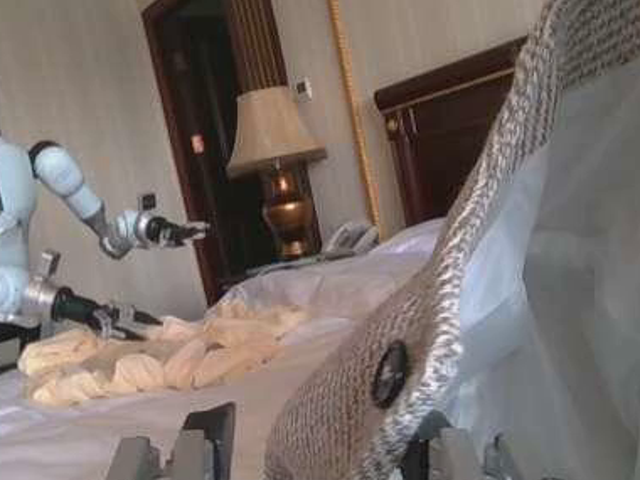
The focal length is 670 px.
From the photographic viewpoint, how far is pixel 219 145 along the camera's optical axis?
3981mm

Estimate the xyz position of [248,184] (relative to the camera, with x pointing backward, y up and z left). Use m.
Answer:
(-4.010, 0.333, 0.434)

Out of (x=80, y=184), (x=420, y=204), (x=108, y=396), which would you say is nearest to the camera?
(x=108, y=396)

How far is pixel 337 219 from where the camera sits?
298.8 centimetres

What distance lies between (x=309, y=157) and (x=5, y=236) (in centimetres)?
142.8

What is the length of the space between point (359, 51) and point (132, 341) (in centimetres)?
168.4

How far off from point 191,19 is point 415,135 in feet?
6.593

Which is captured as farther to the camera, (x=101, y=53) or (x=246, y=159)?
(x=101, y=53)

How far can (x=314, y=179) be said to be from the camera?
305.1cm

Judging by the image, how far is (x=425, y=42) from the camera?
8.054 ft

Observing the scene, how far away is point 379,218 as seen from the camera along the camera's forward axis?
2789 millimetres

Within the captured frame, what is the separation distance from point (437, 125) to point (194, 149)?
6.307ft

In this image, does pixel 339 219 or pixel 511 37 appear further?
pixel 339 219

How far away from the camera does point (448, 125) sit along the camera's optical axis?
93.58 inches

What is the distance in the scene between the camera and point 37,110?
3.502 meters

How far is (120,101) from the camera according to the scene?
12.486 feet

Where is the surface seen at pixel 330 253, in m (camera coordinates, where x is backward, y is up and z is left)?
(-2.586, -0.054, -0.040)

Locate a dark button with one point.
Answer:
(389, 371)
